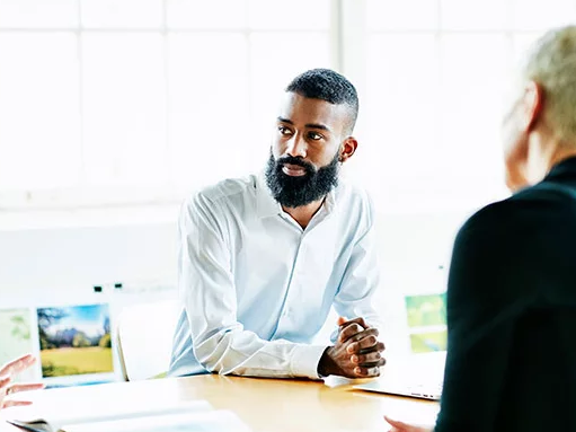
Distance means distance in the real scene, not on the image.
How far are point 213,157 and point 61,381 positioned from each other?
1.08m

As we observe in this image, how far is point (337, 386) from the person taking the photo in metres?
2.51

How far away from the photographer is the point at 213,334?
2671 millimetres

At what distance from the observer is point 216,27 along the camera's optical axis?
412cm

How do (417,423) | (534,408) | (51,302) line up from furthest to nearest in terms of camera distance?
(51,302), (417,423), (534,408)

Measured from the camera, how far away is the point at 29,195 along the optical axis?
13.0 feet

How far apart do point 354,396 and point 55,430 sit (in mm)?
698

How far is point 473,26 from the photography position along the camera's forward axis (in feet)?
14.8

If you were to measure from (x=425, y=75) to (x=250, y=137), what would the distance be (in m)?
0.83

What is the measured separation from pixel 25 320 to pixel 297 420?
1745 millimetres

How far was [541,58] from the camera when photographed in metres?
1.89

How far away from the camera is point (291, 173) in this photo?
2900 mm

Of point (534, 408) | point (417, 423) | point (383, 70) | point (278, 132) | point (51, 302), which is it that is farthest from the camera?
point (383, 70)

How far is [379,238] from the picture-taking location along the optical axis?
13.8 ft

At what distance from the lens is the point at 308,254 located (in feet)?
9.68

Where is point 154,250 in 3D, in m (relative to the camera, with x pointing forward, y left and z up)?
(3.92, 0.50, -0.13)

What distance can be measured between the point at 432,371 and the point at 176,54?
1929 mm

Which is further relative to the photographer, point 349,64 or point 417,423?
point 349,64

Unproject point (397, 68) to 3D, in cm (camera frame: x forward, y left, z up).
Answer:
(441, -46, 62)

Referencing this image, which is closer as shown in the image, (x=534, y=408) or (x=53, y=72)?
(x=534, y=408)

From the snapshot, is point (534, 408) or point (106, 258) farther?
point (106, 258)

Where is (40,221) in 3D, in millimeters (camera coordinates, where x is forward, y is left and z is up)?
(3879, 921, -21)

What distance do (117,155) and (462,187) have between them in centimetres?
148
